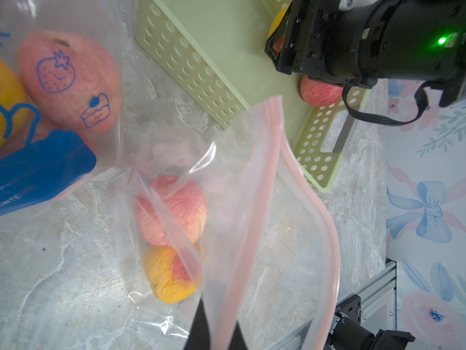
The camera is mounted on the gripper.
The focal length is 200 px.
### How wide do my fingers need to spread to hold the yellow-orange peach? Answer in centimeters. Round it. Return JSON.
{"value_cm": 3}

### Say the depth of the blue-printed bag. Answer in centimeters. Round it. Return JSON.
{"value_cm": 12}

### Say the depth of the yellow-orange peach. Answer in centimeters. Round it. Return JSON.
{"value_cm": 17}

